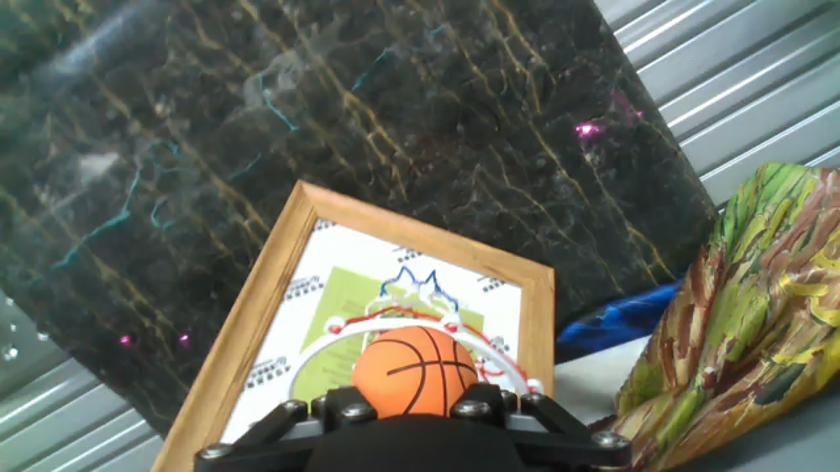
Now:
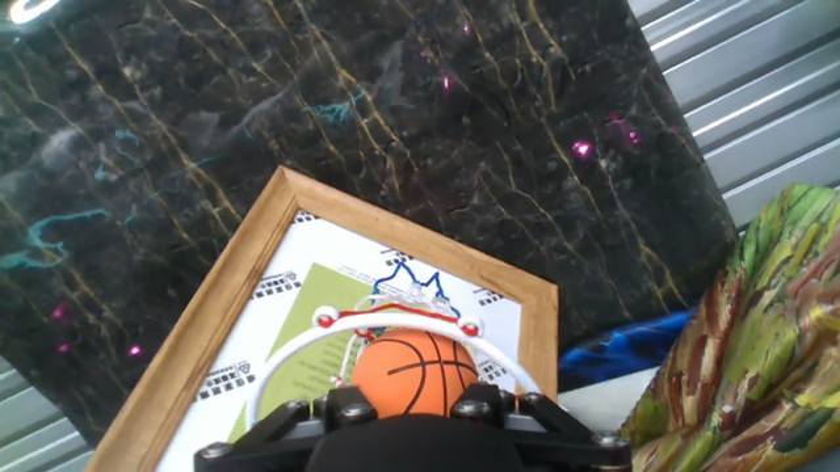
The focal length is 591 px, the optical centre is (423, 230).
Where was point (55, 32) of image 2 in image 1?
[94, 79]
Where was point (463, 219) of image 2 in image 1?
[465, 216]
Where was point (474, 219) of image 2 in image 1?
[474, 215]
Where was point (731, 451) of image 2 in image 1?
[719, 406]
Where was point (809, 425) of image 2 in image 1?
[783, 380]
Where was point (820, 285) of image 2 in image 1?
[790, 255]
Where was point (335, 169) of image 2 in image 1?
[347, 180]
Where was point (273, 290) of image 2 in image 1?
[301, 292]
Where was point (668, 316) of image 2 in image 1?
[658, 289]
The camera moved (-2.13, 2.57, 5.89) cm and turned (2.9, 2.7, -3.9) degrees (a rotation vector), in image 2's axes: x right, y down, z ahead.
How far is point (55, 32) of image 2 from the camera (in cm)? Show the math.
In image 1: (94, 79)
Lens distortion: small
With the camera's turn undone = (94, 79) rotated by (-2.9, -2.7, 3.9) degrees = (71, 84)
Parallax in y = 84 - 32 = 52 px
Pixels from centre = 84 - 230 = -146 px
Depth = (focal length × move down - pixels from centre × move ahead) / parallax = (591 × 2.57 - (-146) × 5.89) / 52 = (1518.87 - (-859.94)) / 52 = 2378.81 / 52 = 45.7 cm
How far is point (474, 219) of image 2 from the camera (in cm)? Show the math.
In image 1: (474, 215)
Lens distortion: small
With the camera's turn undone = (474, 215) rotated by (-2.9, -2.7, 3.9) degrees = (446, 247)
Parallax in x = 446 - 474 = -28 px
Pixels from centre = 446 - 423 = 23 px
Depth = (focal length × move right - pixels from centre × move ahead) / parallax = (591 × (-2.13) - 23 × 5.89) / (-28) = (-1258.83 - 135.47) / (-28) = -1394.3 / (-28) = 49.8 cm
